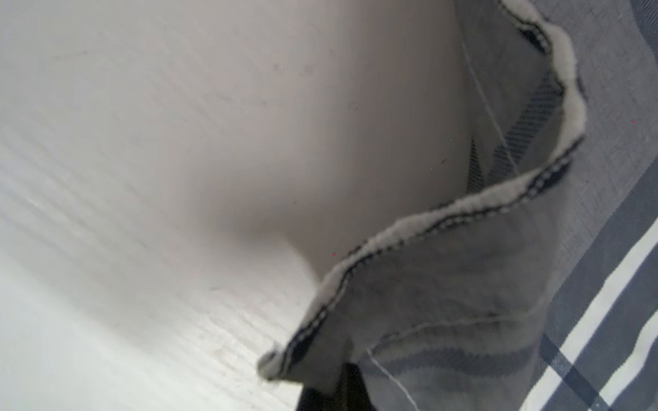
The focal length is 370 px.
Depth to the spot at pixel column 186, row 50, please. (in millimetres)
100

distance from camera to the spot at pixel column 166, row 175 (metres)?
0.108

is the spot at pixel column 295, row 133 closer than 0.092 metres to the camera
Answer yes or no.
No.

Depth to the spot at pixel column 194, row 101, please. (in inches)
4.1

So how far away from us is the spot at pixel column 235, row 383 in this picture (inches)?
5.2

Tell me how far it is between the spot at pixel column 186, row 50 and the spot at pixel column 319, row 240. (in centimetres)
6.8

